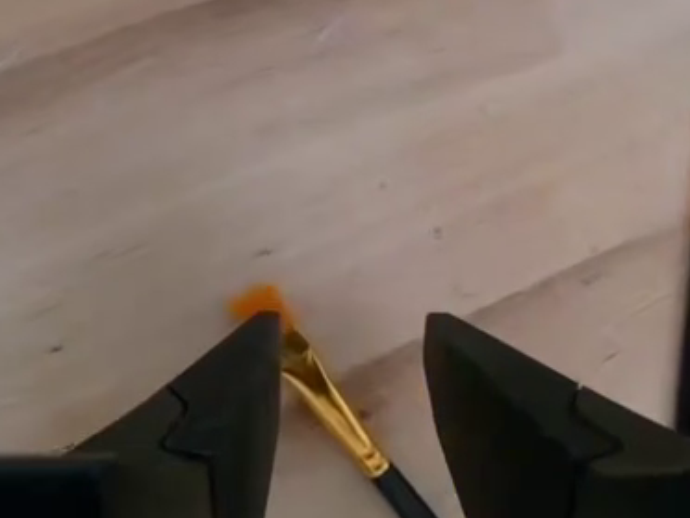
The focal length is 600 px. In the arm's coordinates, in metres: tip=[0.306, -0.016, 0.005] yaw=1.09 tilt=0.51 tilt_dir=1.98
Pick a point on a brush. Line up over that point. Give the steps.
Brush: at (303, 370)
Where the gripper would land: (340, 338)
Error right in the picture ≈ -0.008 m
Error up in the picture ≈ -0.006 m
Picture right, in the arm's axes = (cos(yaw), sin(yaw)) = (cos(1.09), sin(1.09)) = (0.462, 0.887)
Picture up, in the arm's axes = (-sin(yaw), cos(yaw)) = (-0.887, 0.462)
Move = error right × picture right + error up × picture up = -0.008 × (0.462, 0.887) + (-0.006) × (-0.887, 0.462) = (0.002, -0.010) m
Target = tip + move = (0.306, -0.016) + (0.002, -0.010) = (0.308, -0.026) m
Length of the move = √(0.002² + (-0.010)²) = 0.010 m
Lined up to begin with (within 0.02 m)? 0.010 < 0.02, so yes
